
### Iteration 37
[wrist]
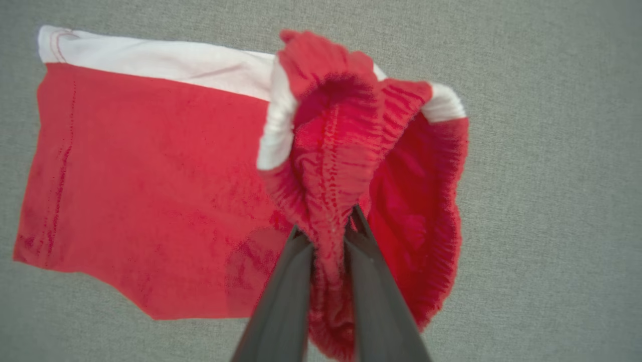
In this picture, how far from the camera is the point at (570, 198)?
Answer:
around 19.9cm
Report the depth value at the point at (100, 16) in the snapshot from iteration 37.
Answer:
around 16.6cm

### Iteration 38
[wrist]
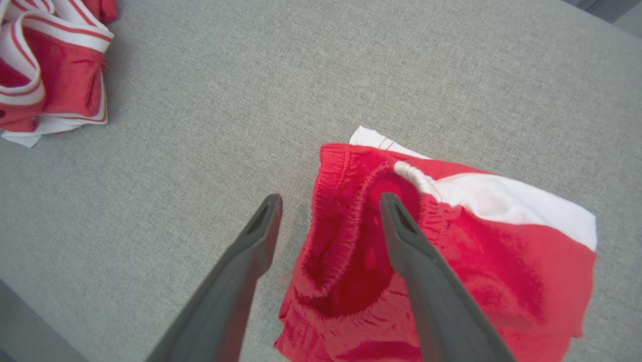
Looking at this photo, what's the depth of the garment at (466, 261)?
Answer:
around 12.5cm
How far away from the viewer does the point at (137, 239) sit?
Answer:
around 19.9cm
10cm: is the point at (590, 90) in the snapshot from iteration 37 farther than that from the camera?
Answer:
yep
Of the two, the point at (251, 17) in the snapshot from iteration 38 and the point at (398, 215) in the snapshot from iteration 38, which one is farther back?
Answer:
the point at (251, 17) in the snapshot from iteration 38

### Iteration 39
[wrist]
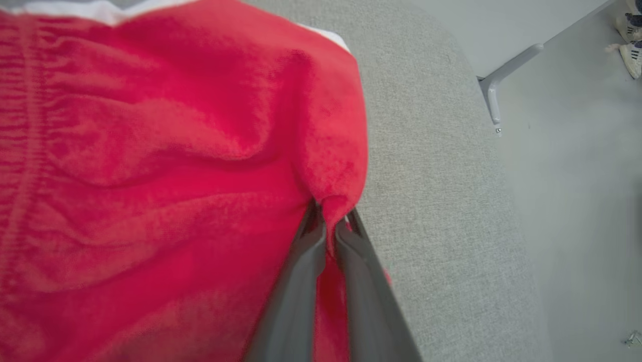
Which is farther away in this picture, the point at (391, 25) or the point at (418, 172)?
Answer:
the point at (391, 25)

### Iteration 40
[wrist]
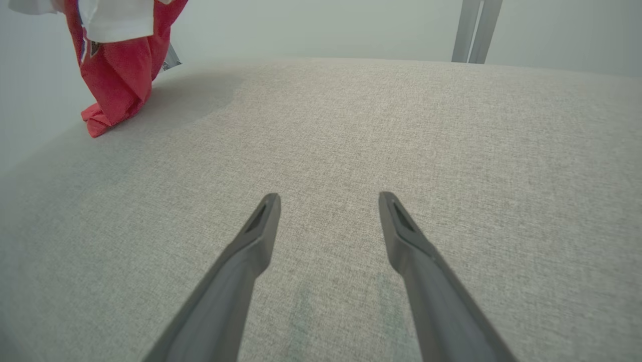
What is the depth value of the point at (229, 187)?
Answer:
around 21.4cm

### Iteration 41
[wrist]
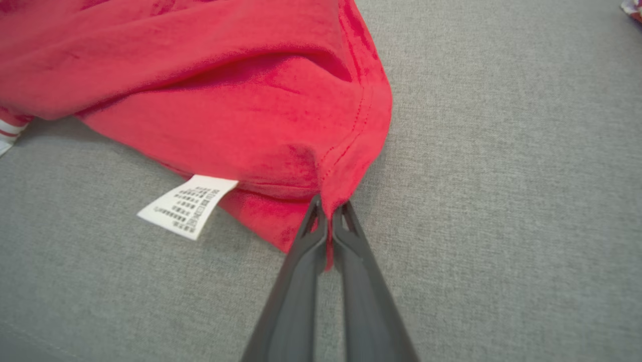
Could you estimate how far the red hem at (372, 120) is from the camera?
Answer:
around 13.6cm
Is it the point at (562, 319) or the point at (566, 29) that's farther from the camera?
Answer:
the point at (566, 29)
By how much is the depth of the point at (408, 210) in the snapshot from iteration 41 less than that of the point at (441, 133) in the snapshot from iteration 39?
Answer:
7.5cm
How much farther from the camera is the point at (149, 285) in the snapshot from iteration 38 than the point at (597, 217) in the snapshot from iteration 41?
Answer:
7.8cm
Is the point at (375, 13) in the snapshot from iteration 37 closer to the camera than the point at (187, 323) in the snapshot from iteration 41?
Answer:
nope
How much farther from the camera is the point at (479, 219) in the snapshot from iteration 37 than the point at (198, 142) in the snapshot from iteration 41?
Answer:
6.0cm
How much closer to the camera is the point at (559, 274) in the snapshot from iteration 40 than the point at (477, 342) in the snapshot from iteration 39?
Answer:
3.7cm
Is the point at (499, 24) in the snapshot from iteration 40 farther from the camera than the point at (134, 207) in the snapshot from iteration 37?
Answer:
yep
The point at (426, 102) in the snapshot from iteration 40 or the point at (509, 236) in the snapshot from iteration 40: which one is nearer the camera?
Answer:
the point at (509, 236) in the snapshot from iteration 40
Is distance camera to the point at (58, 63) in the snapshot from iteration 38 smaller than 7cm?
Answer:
nope
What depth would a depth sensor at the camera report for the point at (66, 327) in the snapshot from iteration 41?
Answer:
around 13.3cm
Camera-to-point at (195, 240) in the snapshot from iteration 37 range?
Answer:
around 17.1cm
